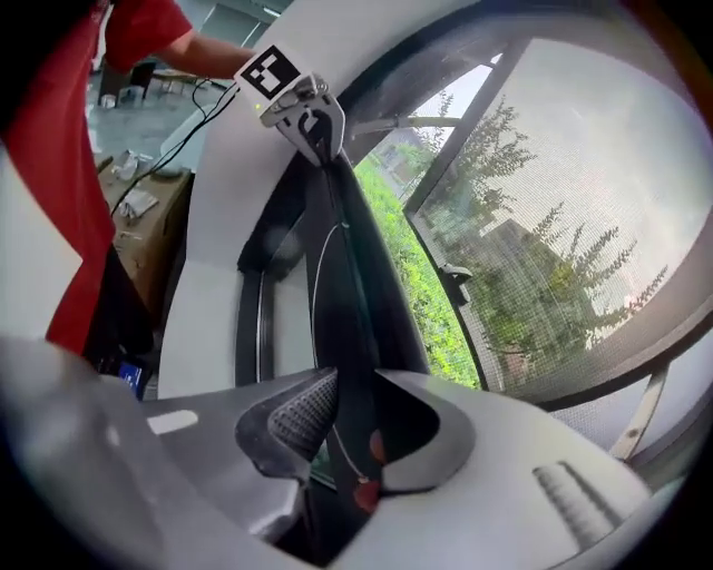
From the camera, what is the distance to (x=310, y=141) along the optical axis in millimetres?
212

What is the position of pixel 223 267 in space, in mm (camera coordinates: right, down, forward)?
(-624, -85, 695)

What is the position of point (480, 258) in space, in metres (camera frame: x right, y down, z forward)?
(0.322, -0.067, 0.369)

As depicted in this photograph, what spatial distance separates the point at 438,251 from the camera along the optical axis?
476mm

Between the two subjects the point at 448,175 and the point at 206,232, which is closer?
the point at 448,175

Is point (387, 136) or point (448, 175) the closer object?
point (387, 136)

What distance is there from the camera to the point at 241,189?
43.0 centimetres

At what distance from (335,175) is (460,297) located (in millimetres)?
396

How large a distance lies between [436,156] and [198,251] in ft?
3.20

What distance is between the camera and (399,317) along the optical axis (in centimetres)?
11.3

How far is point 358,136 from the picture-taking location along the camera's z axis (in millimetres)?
362

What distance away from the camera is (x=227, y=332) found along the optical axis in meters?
0.59

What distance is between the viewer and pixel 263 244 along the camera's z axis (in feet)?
2.10

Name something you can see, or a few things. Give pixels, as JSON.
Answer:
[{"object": "bar", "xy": [340, 290]}]

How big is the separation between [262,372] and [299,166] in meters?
0.74

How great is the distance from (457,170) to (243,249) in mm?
836

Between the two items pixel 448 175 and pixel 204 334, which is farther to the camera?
pixel 204 334

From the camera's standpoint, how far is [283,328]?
728 millimetres
